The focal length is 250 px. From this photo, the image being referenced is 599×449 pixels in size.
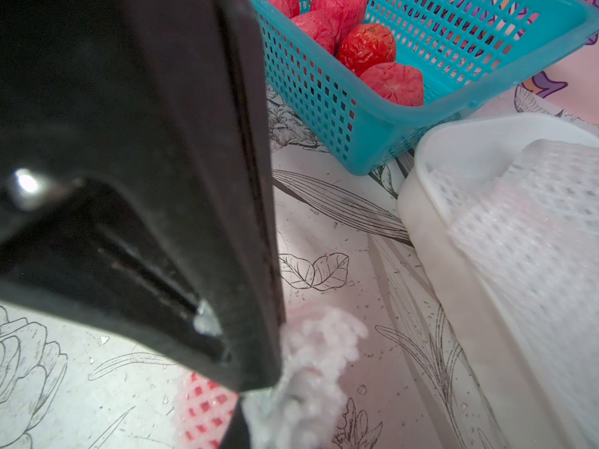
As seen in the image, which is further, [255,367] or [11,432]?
[11,432]

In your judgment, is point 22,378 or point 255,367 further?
point 22,378

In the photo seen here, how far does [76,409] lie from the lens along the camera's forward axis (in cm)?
15.6

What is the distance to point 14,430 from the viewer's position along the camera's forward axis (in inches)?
5.73

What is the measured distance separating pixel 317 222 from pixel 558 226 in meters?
0.152

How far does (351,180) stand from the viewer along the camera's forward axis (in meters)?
0.272

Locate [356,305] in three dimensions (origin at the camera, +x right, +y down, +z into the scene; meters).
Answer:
(0.044, 0.061, 0.213)

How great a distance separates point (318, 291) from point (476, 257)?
4.32 inches

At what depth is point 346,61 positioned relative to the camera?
0.951ft

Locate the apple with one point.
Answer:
(205,408)

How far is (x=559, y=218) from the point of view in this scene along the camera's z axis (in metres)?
0.162

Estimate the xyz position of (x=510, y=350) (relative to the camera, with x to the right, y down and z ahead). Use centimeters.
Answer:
(11.5, 6.5, 15.6)

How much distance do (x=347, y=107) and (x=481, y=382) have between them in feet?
0.684

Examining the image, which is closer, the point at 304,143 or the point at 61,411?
the point at 61,411

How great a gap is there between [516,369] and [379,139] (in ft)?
0.508

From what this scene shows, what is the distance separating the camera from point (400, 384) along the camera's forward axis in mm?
192

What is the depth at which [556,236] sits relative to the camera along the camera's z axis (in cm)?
14.8

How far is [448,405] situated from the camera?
0.627 feet
